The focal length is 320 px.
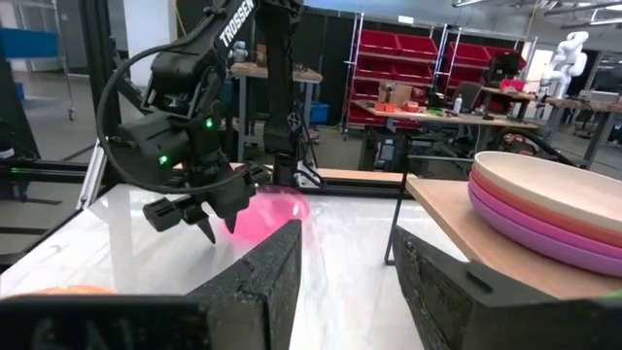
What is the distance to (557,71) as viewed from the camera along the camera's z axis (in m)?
2.675

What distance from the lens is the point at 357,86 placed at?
368.3 cm

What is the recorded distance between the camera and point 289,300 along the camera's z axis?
8.3cm

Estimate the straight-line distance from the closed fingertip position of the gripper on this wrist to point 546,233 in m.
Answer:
0.239

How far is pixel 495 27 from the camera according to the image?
4494mm

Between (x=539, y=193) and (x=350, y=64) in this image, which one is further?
(x=350, y=64)

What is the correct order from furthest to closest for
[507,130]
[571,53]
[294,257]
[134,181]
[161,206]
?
[507,130]
[571,53]
[161,206]
[134,181]
[294,257]

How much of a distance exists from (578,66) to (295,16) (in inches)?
122.62

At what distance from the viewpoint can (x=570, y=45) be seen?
100.90 inches

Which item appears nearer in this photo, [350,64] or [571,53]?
[571,53]

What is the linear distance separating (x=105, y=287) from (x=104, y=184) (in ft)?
1.009

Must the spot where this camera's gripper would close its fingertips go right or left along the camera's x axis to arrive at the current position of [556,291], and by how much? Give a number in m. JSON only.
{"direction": "right", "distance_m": 0.169}

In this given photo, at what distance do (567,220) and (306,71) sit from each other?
2721 mm

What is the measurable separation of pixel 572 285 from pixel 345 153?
3.219m

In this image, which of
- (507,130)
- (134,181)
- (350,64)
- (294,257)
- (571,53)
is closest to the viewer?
(294,257)

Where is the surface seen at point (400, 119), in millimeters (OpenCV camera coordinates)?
(777, -504, 2766)

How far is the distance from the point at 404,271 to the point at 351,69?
386.1 cm

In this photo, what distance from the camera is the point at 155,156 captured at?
327 mm

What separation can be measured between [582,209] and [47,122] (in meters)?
4.598

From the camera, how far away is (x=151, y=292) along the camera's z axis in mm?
383

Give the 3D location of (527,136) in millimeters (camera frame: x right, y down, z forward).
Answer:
(1933, -359, 2811)

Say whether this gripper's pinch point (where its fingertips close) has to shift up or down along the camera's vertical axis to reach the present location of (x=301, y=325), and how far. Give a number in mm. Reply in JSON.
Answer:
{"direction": "down", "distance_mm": 153}

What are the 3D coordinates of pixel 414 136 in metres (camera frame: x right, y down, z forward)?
(0.926, -0.362, 2.858)

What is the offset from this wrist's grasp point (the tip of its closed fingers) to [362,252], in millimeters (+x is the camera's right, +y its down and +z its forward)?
(71, 106, 407)

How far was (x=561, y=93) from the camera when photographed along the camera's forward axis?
2720 mm

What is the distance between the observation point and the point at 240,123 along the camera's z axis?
2734 mm
